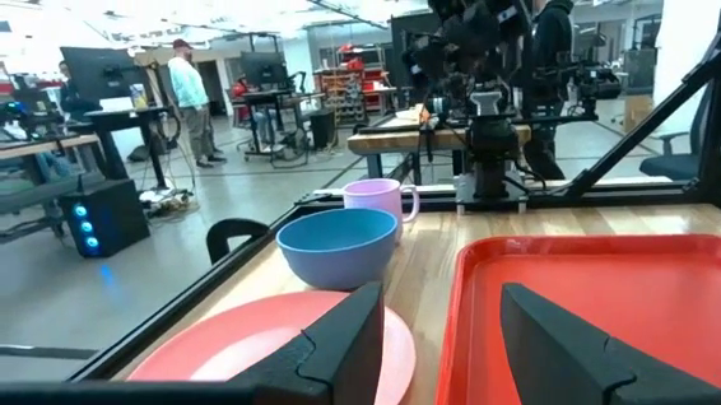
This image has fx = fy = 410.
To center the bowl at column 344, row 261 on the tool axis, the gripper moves 8.7 cm left and 13.6 cm down.
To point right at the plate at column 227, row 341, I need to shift 20.2 cm left and 19.8 cm down.
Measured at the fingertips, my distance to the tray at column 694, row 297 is 43.0 cm.
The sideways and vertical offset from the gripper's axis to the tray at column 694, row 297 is 28.6 cm right and 15.4 cm down.
